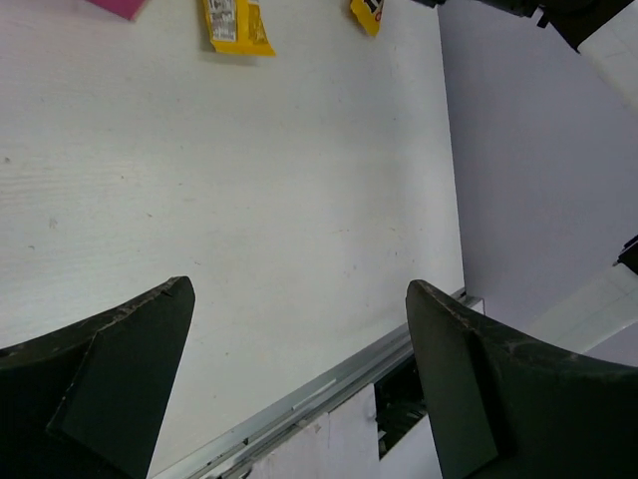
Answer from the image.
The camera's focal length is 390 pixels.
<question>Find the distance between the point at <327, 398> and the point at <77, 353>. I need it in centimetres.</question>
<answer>41.5 cm.</answer>
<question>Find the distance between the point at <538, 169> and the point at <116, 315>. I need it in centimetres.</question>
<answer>74.8 cm.</answer>
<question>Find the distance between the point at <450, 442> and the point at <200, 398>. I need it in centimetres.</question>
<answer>27.6 cm.</answer>
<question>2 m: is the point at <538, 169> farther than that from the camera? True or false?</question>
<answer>False.</answer>
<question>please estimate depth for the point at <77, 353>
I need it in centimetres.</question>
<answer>8.0 cm.</answer>
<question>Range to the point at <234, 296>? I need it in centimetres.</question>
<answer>36.1 cm.</answer>
